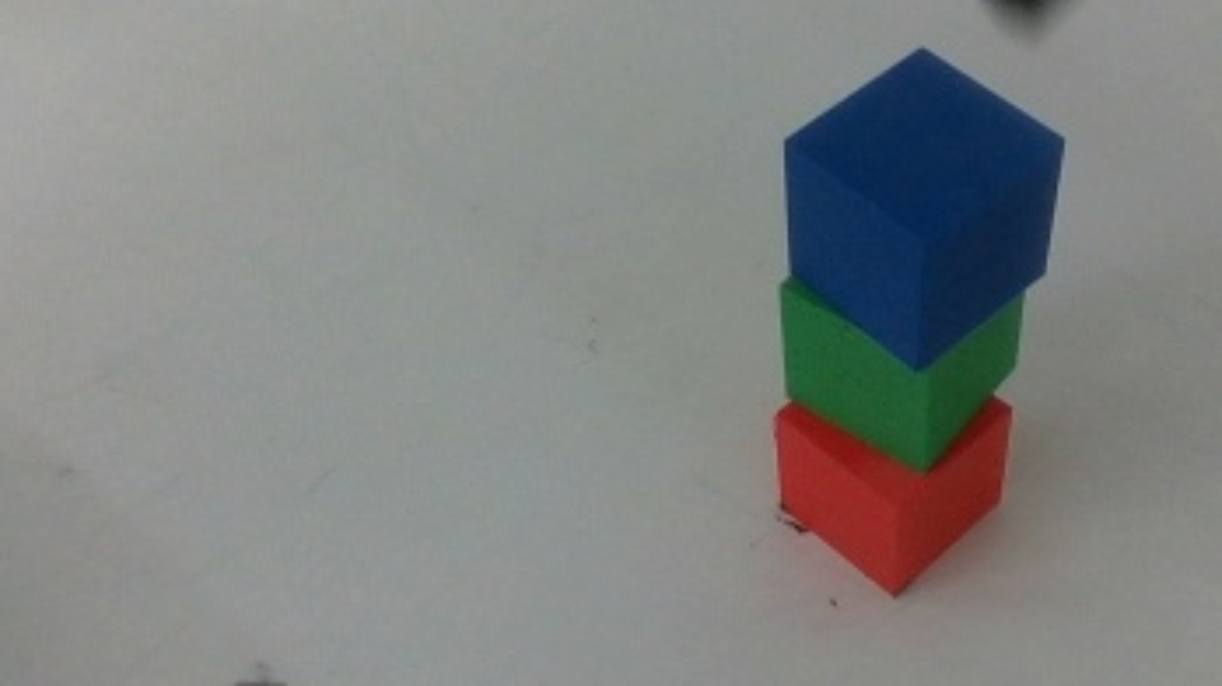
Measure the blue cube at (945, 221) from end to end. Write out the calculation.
Physical size: about 6.9 cm
Opposite edges: (817, 124), (1029, 286)
Size in the image = sqrt((1029 - 817)^2 + (286 - 124)^2) = 267 px
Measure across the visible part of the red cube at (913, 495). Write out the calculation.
Physical size: about 6.6 cm
Opposite edges: (781, 500), (998, 493)
Size in the image = sqrt((998 - 781)^2 + (500 - 493)^2) = 217 px
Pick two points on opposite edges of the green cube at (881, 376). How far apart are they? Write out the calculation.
Physical size: about 5.9 cm
Opposite edges: (787, 371), (997, 384)
Size in the image = sqrt((997 - 787)^2 + (384 - 371)^2) = 210 px
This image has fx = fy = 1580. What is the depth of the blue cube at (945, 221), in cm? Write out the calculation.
Distance = focal length * physical size / size in the image = 1580 * 6.9 / 267 = 40.8 cm
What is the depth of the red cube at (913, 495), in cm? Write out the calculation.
Distance = focal length * physical size / size in the image = 1580 * 6.6 / 217 = 48.1 cm
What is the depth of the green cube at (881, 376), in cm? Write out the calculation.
Distance = focal length * physical size / size in the image = 1580 * 5.9 / 210 = 44.4 cm
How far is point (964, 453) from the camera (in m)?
0.448
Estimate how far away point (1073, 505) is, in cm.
49.8
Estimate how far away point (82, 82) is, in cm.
64.9
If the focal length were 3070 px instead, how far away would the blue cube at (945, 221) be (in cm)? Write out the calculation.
Distance = focal length * physical size / size in the image = 3070 * 6.9 / 267 = 79.3 cm
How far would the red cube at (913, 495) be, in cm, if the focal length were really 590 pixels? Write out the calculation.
Distance = focal length * physical size / size in the image = 590 * 6.6 / 217 = 17.9 cm
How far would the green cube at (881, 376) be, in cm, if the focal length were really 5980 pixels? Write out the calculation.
Distance = focal length * physical size / size in the image = 5980 * 5.9 / 210 = 168.0 cm
